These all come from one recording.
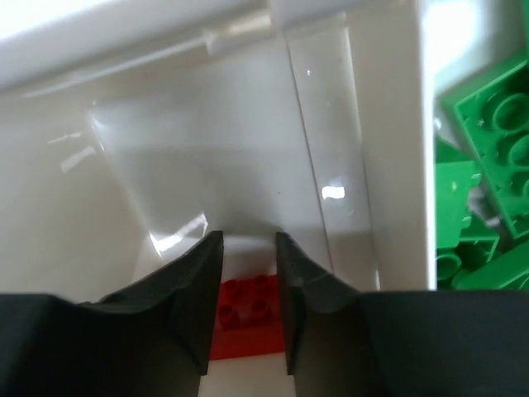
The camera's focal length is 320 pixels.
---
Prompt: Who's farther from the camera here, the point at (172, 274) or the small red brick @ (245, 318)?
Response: The small red brick @ (245, 318) lies farther out.

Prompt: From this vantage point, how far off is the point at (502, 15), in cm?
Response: Estimated at 10.3 cm.

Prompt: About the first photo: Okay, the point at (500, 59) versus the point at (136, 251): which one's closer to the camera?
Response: The point at (500, 59), I think.

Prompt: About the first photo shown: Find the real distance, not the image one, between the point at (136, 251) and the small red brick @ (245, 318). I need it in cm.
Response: ~5.7 cm

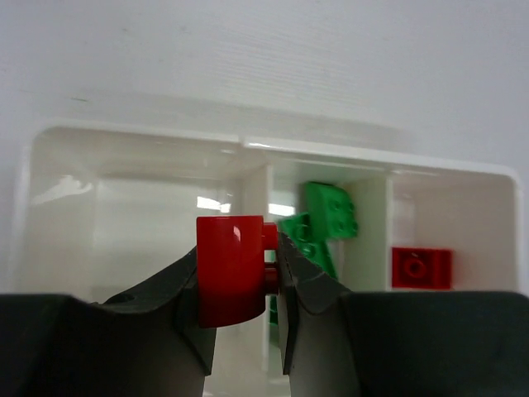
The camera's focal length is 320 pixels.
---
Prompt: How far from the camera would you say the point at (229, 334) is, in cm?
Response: It's 25.3 cm away.

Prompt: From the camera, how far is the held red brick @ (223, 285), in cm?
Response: The held red brick @ (223, 285) sits about 9.9 cm away.

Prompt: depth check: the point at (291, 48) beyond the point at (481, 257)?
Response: yes

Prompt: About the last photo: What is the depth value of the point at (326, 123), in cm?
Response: I'd estimate 28.9 cm.

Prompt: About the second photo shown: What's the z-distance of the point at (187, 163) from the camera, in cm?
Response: Maybe 21.0 cm.

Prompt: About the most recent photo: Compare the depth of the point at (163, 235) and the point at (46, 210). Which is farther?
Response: Probably the point at (163, 235).

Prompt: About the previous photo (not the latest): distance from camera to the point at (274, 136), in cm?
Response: Around 13.0 cm.

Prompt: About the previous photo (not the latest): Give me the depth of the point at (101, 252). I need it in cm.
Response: About 11.8 cm.

